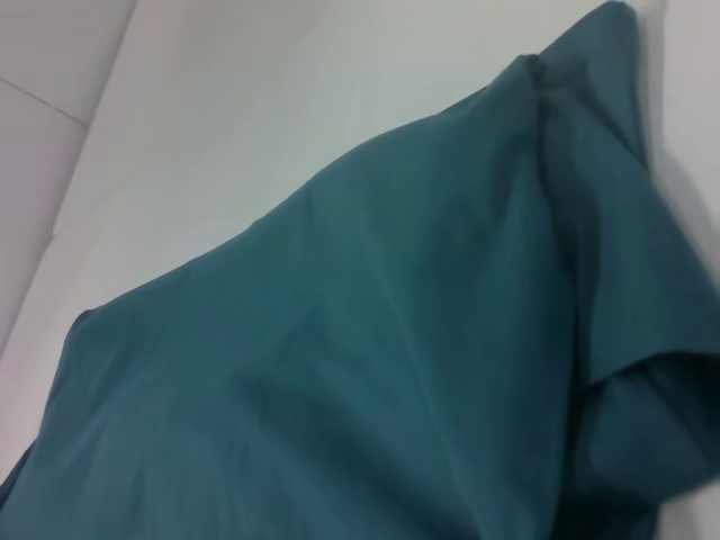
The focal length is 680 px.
How far away does point (642, 177) sit from the point where this was shot?
a: 23.1 cm
b: 7.5 cm
c: 13.1 cm
a

Tell me how far into the scene point (695, 281) sits, measured from the camera.
a: 58.5 cm
b: 20.3 cm
c: 34.4 cm
b

How far is point (676, 186) from where the picture was taken?
a: 107.9 cm
b: 10.7 cm
c: 23.1 cm
d: 50.0 cm
c

Which one is farther, camera-wise: point (699, 352) or point (84, 195)?
a: point (84, 195)
b: point (699, 352)
a

Give the 3D distance separating point (84, 195) and point (557, 69).
a: 35.5 cm
b: 74.8 cm
b

please estimate depth for point (557, 69)
a: 16.1 cm
b: 27.9 cm
b

